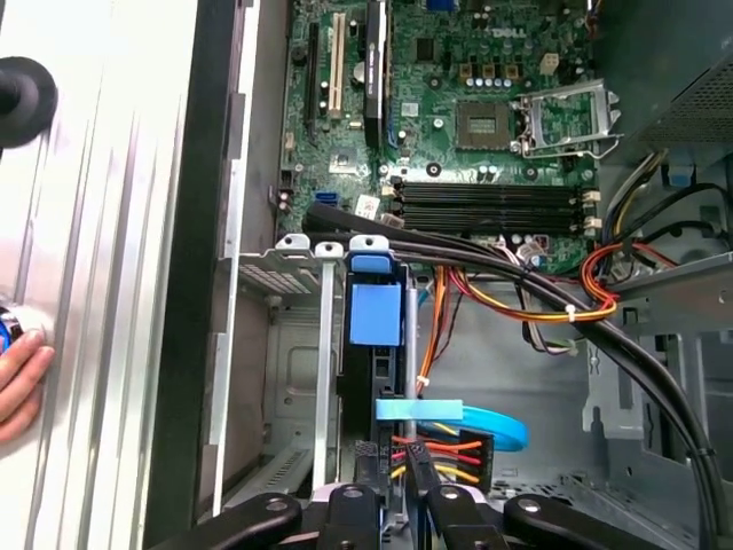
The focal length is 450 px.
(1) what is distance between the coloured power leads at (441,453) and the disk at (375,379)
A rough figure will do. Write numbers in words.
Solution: Forty-two millimetres
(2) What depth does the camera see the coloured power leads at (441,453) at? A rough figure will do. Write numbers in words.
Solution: One hundred ninety-one millimetres
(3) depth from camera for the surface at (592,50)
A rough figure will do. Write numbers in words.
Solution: Three hundred sixty-four millimetres
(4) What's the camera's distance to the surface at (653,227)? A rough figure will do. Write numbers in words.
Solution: Three hundred fifty millimetres
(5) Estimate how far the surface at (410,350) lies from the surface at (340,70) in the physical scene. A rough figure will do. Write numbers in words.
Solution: Two hundred fifty-one millimetres
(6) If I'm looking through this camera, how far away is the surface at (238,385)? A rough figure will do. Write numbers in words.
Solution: Two hundred seventy-two millimetres
